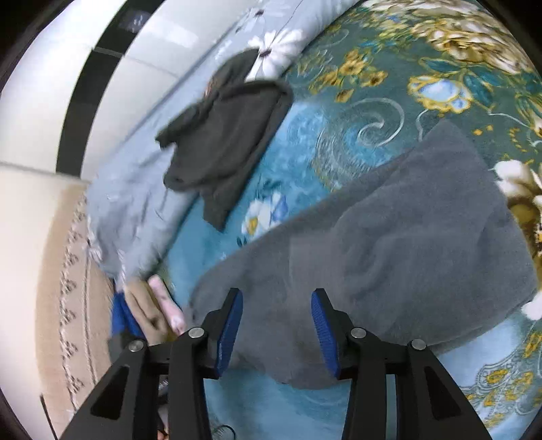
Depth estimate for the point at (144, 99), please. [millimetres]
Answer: 1019 millimetres
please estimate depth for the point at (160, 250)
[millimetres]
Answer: 598 millimetres
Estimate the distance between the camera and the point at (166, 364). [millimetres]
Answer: 64 millimetres
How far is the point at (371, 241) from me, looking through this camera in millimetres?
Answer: 174 millimetres
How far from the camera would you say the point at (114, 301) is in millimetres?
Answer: 429 millimetres
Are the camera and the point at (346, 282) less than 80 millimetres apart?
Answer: no
